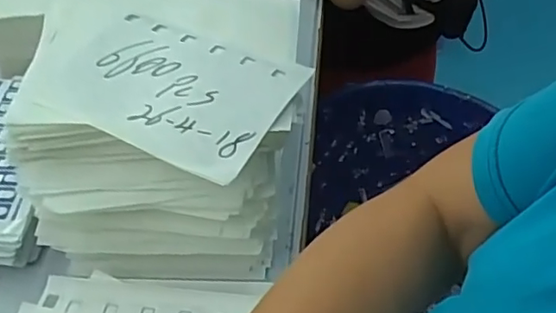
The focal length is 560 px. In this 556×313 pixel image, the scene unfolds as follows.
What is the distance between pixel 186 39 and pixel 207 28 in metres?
0.027

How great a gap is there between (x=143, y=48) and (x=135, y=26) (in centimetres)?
4.0

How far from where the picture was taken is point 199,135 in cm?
52.9

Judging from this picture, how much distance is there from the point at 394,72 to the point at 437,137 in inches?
10.00

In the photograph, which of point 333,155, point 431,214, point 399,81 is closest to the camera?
point 431,214

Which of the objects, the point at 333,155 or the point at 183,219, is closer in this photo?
the point at 183,219

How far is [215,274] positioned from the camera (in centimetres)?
62.8

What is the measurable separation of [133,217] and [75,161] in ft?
0.257

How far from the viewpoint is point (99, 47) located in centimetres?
61.5

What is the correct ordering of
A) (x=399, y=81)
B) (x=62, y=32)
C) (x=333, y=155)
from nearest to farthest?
(x=62, y=32), (x=399, y=81), (x=333, y=155)

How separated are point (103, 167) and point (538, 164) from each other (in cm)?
42.1

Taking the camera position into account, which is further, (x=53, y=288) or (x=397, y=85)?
(x=397, y=85)

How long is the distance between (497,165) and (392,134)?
35.20 inches

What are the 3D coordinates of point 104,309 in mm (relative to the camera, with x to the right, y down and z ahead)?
(-171, 151, 579)

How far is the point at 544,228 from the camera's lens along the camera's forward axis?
10.23 inches

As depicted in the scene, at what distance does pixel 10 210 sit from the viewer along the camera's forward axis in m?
0.634

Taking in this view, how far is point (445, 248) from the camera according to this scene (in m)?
0.332

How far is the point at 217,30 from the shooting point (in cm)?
62.1

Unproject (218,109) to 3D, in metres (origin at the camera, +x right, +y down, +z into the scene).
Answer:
(-0.057, -0.046, 0.549)

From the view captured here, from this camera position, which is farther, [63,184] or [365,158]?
[365,158]

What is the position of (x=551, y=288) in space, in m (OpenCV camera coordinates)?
(0.122, 0.059, 0.243)

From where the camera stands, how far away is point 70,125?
0.554 m

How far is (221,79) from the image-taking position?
0.574 metres
